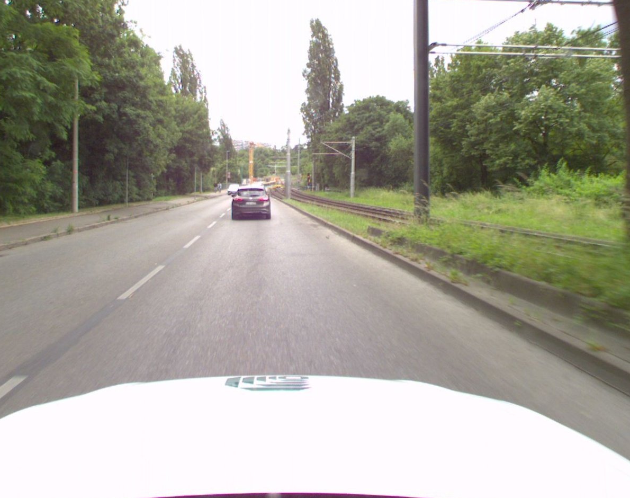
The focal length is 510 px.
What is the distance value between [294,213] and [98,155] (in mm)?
13432

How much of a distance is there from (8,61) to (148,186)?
23.9 meters

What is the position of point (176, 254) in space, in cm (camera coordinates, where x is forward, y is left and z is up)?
(1165, 323, -11)

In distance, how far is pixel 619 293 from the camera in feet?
16.5

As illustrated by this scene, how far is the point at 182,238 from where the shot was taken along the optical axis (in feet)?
50.0

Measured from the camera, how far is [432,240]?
32.9 ft

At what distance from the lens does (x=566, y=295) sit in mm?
5703

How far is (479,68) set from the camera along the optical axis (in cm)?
3914

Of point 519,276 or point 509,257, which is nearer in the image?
point 519,276

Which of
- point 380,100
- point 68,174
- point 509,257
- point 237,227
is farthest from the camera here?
point 380,100

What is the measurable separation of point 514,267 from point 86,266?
25.1 ft

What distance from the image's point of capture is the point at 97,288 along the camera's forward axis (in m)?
7.71

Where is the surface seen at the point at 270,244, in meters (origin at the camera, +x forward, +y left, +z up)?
(13.74, 1.26, 0.14)

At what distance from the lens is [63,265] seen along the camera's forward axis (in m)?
10.1

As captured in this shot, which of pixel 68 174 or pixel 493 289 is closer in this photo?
pixel 493 289

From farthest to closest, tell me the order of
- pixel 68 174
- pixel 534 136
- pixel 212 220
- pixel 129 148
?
pixel 534 136, pixel 129 148, pixel 68 174, pixel 212 220

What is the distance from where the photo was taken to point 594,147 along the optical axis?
1439 inches

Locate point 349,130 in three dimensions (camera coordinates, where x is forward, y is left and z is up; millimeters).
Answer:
(63696, -4089, 14753)

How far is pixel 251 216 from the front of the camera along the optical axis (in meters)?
22.7

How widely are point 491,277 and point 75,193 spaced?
21.6 meters

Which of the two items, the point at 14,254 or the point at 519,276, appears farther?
the point at 14,254

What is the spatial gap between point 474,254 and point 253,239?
810 centimetres

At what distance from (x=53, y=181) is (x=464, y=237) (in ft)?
75.3
